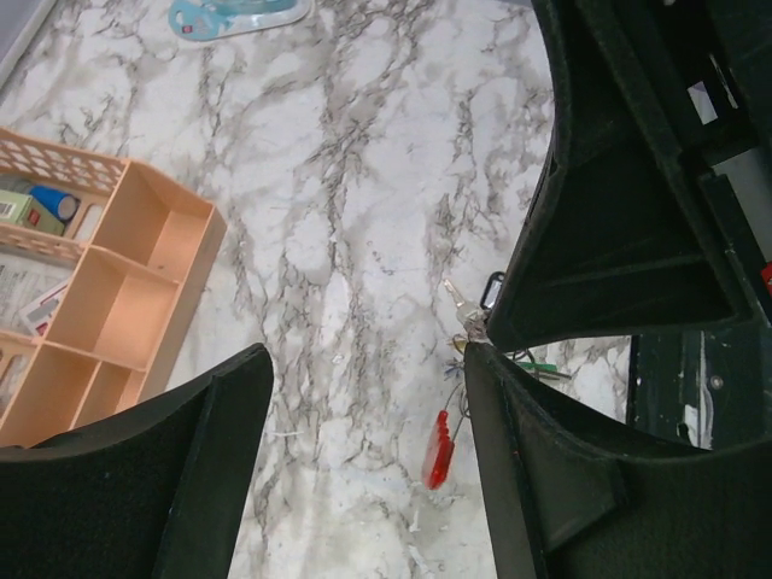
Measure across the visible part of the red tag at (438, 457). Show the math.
Physical span ≈ 5.8 cm
Edge pixels: (430, 489), (447, 422)
Apparent span = sqrt((447 - 430)^2 + (489 - 422)^2) = 69 px
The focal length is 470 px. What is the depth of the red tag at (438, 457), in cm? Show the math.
Distance = focal length * physical span / apparent span = 470 * 5.8 / 69 = 39.5 cm
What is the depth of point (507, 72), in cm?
56.0
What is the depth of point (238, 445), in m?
0.114
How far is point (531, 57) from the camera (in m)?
0.569
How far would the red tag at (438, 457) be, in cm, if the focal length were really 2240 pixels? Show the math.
Distance = focal length * physical span / apparent span = 2240 * 5.8 / 69 = 188.3 cm
